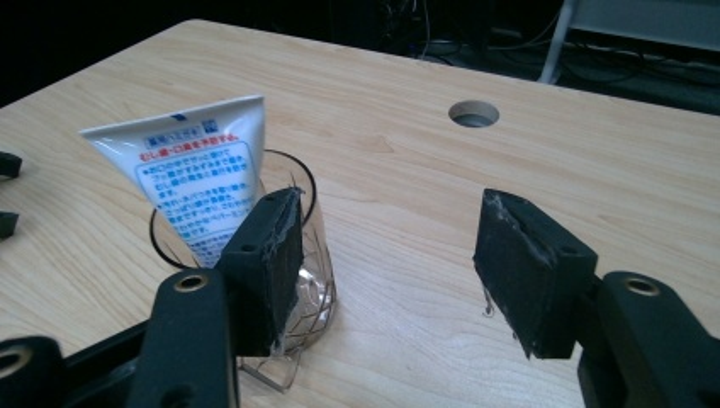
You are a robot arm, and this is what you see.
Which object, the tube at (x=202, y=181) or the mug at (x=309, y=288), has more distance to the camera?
The mug.
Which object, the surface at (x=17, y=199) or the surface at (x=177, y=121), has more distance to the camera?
The surface at (x=17, y=199).
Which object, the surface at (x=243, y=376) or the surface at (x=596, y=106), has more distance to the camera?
The surface at (x=596, y=106).
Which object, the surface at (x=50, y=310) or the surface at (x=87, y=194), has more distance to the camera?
The surface at (x=87, y=194).
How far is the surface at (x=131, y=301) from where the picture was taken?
25.6cm.
